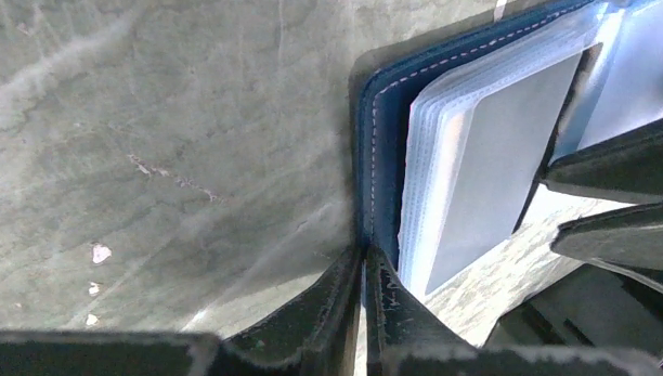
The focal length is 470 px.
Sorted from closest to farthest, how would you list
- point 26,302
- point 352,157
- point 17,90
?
point 17,90, point 26,302, point 352,157

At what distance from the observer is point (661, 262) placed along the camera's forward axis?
138 millimetres

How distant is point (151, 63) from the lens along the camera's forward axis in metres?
0.08

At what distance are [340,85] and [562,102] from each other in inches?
2.88

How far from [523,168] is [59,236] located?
12.6 centimetres

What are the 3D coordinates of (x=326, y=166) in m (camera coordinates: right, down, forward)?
(-0.001, -0.005, 0.117)

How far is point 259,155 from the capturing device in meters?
0.10

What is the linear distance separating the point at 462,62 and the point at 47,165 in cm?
8.8

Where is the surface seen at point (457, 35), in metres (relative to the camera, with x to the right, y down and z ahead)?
(0.030, -0.037, 0.111)

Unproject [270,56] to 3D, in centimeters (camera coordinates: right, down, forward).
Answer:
(-1.1, -2.5, 9.0)

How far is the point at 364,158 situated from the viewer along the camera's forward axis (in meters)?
0.12

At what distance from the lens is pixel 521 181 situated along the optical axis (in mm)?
152

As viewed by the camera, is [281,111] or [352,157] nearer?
[281,111]

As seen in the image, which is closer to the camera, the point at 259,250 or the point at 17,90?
the point at 17,90

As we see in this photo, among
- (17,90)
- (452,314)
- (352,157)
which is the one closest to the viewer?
(17,90)

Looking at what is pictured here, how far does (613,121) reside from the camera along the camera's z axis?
16.2 cm

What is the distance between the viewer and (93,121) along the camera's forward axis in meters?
0.08

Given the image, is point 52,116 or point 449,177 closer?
point 52,116

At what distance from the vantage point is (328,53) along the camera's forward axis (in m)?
0.10

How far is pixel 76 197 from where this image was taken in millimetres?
89

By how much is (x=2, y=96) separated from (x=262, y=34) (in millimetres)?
40

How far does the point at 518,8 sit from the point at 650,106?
0.10 m

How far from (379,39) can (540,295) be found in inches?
10.26
